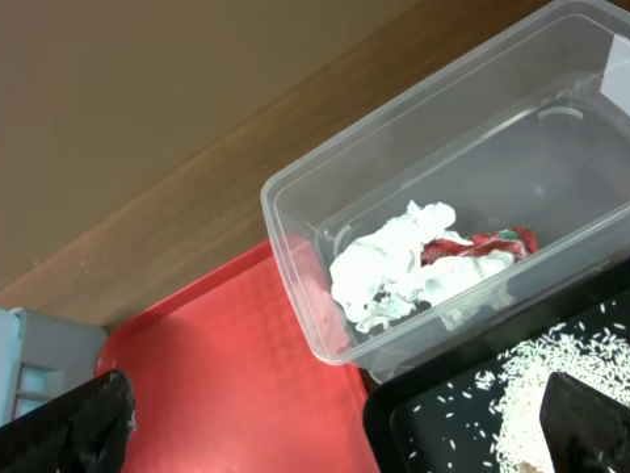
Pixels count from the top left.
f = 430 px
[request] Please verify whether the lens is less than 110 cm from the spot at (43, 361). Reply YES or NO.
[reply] YES
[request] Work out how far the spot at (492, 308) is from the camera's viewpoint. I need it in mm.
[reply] 310
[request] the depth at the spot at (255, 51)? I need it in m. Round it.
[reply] 0.56
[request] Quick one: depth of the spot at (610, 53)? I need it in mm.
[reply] 327
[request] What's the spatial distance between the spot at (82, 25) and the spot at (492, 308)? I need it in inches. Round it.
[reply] 20
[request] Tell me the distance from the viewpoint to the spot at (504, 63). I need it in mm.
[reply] 360
